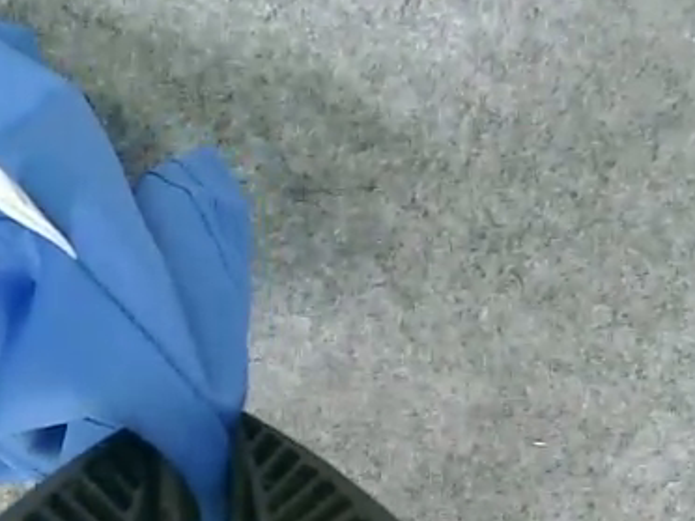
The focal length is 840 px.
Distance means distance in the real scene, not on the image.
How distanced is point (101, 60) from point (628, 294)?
0.525 ft

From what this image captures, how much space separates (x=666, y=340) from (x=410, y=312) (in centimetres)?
7.8

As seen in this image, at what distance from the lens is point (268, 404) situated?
0.754 feet

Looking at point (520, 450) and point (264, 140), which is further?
point (520, 450)

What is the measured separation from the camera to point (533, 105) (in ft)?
0.780

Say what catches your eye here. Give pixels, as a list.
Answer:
- white tag (17, 202)

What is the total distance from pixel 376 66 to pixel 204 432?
12.7 centimetres

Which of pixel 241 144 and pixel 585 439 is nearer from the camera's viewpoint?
pixel 241 144

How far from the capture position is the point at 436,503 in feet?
0.806

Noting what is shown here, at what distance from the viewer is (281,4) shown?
0.218 metres

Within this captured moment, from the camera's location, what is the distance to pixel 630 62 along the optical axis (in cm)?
24.3

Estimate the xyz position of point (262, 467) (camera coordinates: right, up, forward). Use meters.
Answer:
(-0.012, -0.030, 0.118)

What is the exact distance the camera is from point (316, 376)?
23.2 cm

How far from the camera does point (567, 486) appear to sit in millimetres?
254

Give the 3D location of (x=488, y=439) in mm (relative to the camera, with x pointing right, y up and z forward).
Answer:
(40, -52, 247)

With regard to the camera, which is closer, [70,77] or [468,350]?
[70,77]

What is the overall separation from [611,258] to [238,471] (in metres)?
0.158

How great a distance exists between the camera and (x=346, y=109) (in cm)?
22.5
